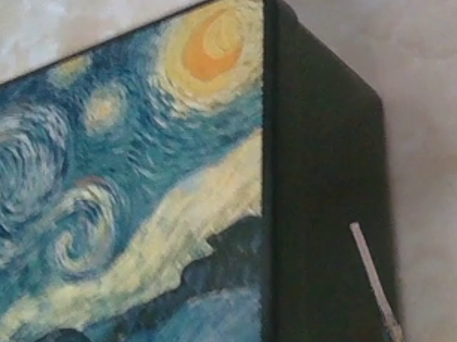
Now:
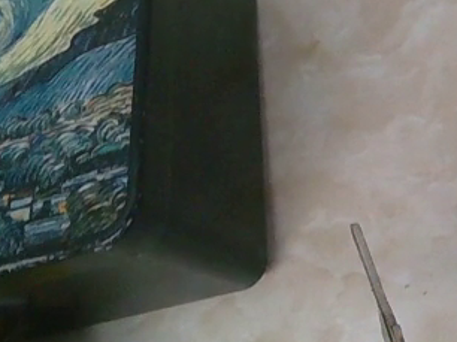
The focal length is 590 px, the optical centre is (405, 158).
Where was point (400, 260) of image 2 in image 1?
out of view
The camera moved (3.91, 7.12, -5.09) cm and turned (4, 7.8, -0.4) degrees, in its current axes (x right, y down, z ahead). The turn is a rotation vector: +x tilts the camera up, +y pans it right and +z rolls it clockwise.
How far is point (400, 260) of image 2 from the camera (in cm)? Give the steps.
Match in image 1: out of view, so can't triangulate
Depth ≈ 24.7 cm
